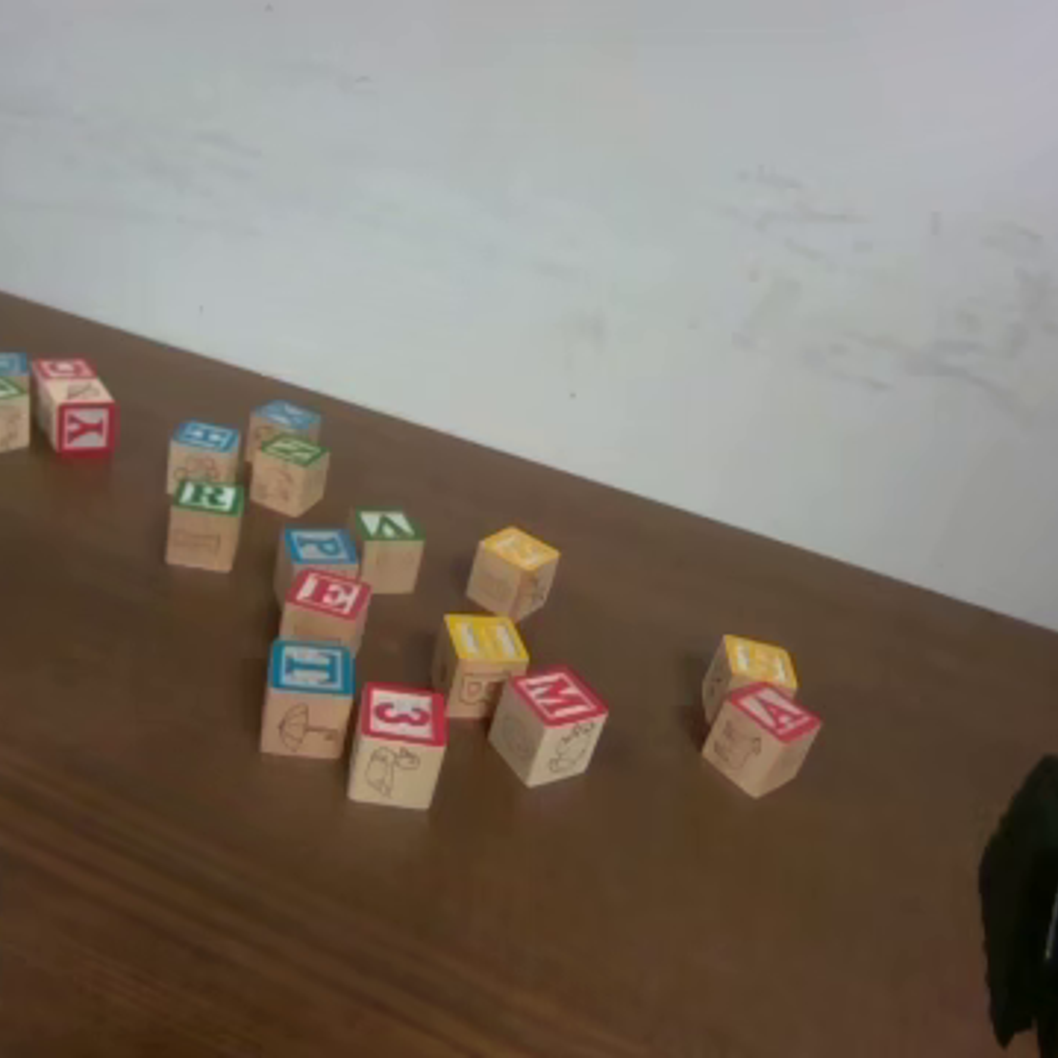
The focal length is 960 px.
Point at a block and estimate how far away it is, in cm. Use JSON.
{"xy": [401, 733], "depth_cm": 32.9}
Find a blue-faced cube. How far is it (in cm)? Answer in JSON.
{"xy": [204, 445], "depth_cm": 48.6}
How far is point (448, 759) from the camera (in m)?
0.367
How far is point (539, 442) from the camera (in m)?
0.632
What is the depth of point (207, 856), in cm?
30.3
